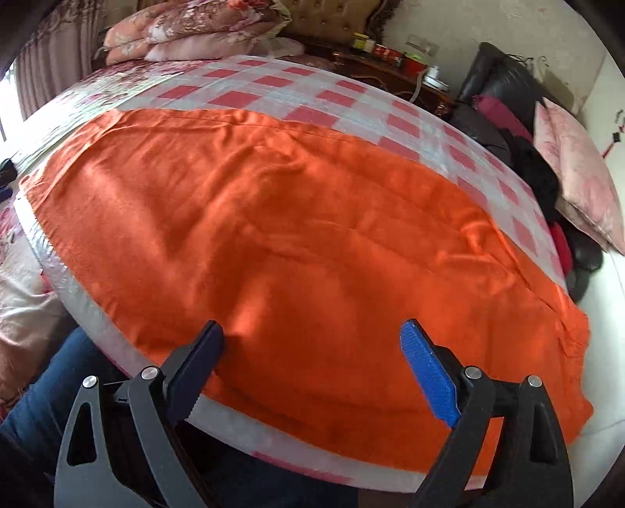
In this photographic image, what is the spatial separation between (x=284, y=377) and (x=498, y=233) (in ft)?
0.780

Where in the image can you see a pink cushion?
(577, 183)

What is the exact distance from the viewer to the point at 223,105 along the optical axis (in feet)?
0.833

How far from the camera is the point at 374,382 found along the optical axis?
0.120m

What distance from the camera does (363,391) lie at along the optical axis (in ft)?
0.382

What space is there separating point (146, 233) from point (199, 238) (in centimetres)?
4.3

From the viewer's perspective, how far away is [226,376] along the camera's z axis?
4.19 inches

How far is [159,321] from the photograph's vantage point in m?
0.115

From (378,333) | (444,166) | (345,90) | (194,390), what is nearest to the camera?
(194,390)

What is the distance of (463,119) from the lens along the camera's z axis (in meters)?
0.628

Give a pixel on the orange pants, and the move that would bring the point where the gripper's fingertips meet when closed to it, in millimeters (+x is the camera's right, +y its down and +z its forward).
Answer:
(281, 218), offset (-23, -65, 34)

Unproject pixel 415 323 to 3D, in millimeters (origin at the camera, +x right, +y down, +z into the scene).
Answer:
(48, 31, 106)

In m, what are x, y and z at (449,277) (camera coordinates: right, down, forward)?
(0.106, 0.014, 0.167)

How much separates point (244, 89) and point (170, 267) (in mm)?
312

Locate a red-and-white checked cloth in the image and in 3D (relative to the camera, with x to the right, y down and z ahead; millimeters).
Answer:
(273,93), at (-62, -249, 297)

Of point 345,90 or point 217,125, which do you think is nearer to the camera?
point 217,125

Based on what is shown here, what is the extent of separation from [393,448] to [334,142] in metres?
0.238

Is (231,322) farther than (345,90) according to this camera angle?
No

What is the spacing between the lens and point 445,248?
0.592ft

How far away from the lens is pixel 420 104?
823 millimetres
